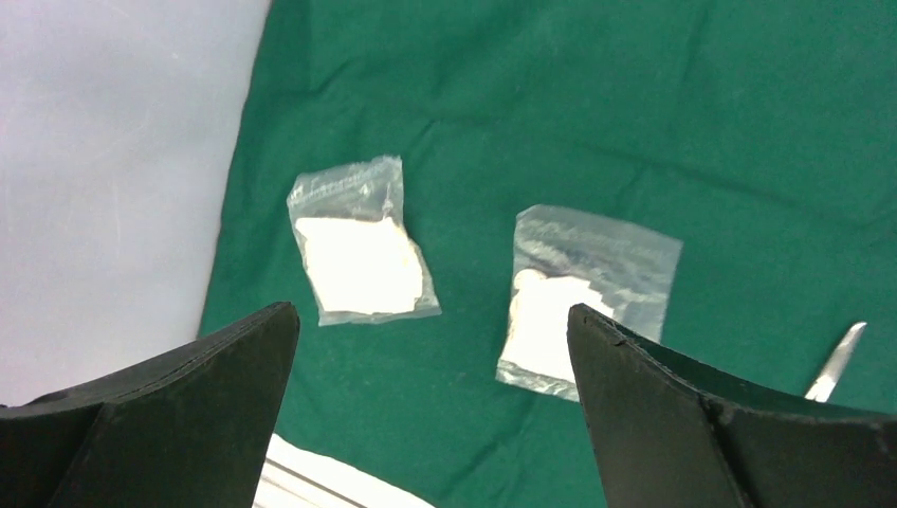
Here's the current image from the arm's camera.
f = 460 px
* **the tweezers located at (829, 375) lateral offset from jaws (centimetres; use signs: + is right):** 24
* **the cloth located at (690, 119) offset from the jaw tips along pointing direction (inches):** 6
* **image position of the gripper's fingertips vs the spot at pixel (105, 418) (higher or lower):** higher
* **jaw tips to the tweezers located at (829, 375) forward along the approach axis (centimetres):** 4
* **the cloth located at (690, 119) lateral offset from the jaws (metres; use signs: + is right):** 0.15
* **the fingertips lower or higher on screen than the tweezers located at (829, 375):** higher
